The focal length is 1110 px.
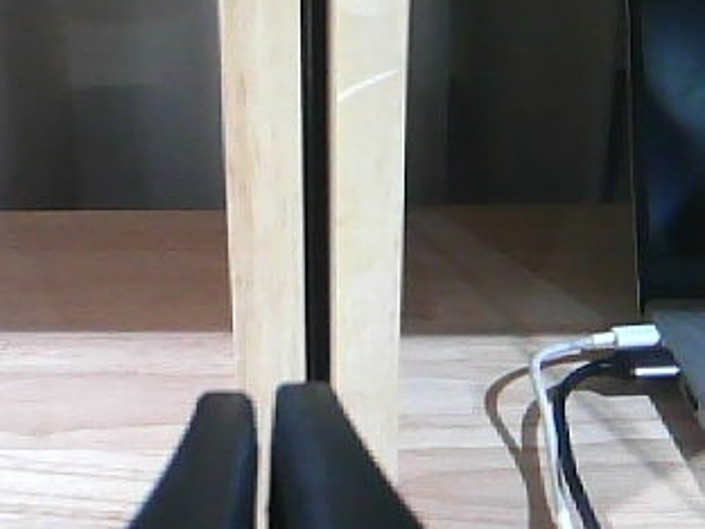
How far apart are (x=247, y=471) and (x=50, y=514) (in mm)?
302

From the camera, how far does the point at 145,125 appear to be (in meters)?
0.652

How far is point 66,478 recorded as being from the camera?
394 mm

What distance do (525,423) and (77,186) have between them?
33.9 cm

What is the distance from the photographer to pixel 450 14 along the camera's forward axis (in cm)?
62.4

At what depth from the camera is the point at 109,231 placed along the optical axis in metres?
0.579

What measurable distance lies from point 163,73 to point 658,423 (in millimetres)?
348

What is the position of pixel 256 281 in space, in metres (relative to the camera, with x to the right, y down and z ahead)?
(-0.024, 0.004, 0.273)

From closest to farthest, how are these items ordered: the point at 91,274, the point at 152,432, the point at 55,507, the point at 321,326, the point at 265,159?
the point at 265,159
the point at 321,326
the point at 55,507
the point at 152,432
the point at 91,274

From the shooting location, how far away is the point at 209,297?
0.515 m

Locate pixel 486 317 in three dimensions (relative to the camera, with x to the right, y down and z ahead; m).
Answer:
(0.058, 0.023, 0.500)

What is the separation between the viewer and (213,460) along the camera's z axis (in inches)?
3.91

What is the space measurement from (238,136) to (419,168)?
0.407 m

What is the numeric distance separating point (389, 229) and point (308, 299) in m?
0.031

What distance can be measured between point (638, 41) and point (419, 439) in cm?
19.6

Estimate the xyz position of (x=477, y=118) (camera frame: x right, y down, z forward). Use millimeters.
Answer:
(72, -84, 651)

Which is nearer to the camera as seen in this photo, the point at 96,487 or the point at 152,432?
the point at 96,487

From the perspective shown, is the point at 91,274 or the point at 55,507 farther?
the point at 91,274

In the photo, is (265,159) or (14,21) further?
(14,21)

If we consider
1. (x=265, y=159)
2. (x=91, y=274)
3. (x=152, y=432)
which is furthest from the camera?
(x=91, y=274)

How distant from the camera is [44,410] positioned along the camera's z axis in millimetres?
430

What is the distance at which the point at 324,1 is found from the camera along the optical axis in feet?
0.828

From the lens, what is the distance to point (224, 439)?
0.338ft
